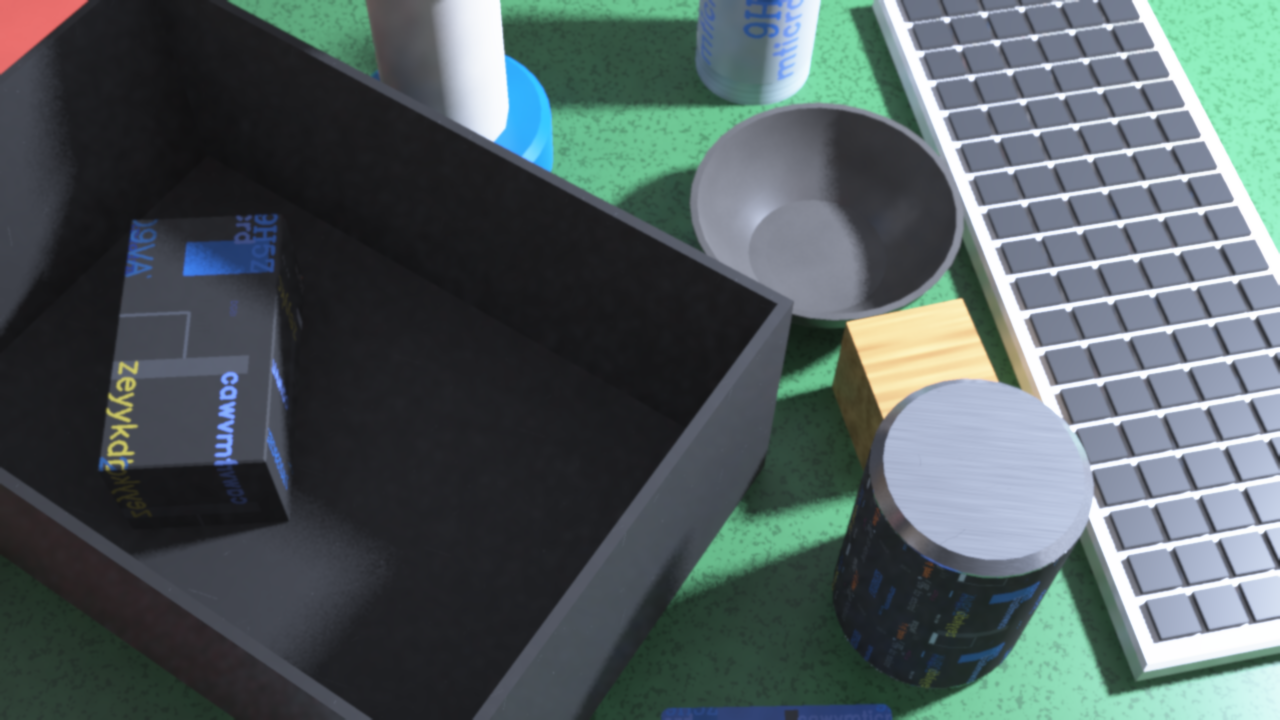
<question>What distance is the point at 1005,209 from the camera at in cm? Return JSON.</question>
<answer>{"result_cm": 68.0}</answer>
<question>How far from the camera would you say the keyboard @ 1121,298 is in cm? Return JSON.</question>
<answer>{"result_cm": 65.5}</answer>
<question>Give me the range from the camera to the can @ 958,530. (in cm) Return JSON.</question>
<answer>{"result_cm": 49.2}</answer>
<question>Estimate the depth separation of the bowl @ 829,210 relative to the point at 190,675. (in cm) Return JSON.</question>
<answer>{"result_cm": 14.1}</answer>
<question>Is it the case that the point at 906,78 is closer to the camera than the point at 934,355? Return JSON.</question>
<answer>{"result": false}</answer>
